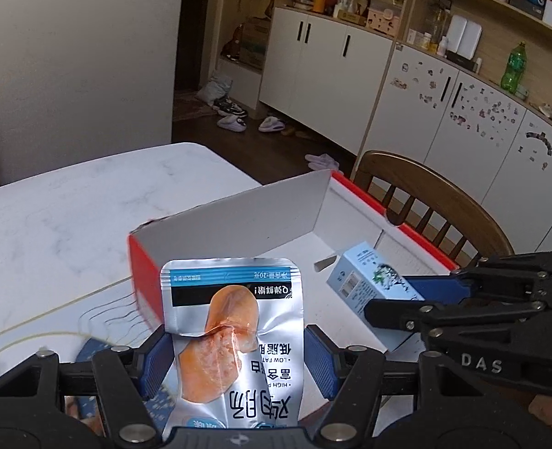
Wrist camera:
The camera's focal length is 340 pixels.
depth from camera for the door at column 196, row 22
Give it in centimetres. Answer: ~266.9 cm
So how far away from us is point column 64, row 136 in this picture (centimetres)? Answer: ~99.5 cm
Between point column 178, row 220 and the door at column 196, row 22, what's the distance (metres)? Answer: ~3.069 m
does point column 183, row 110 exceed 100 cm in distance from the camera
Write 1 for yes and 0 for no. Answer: 1
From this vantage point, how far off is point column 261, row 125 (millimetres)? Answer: ~2599 mm
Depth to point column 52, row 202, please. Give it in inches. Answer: ~16.9 in
